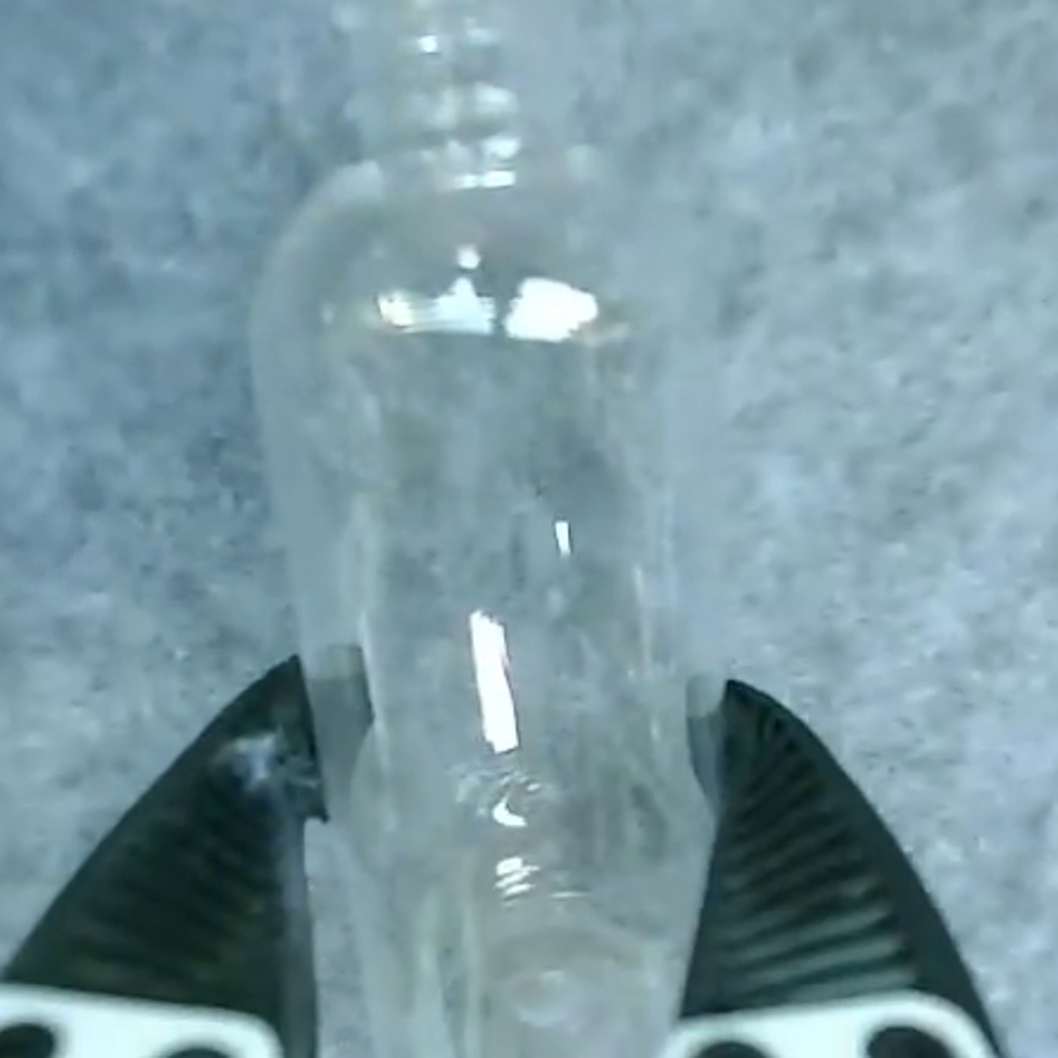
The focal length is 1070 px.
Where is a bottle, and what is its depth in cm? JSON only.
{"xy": [462, 424], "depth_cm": 11.0}
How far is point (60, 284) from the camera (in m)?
0.112
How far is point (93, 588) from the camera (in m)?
0.125
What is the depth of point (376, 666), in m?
0.120
